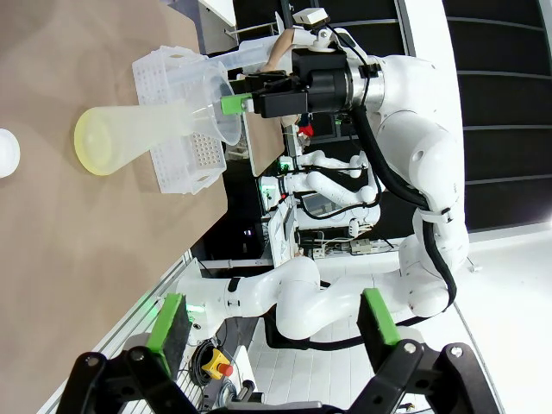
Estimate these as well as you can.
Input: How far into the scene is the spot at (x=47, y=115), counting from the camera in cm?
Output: 31.1 centimetres
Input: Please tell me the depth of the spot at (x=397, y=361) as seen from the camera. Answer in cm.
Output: 9.2 centimetres
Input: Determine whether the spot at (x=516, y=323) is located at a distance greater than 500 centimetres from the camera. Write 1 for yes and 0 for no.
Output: 0
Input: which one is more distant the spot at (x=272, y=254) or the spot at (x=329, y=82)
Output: The spot at (x=272, y=254)
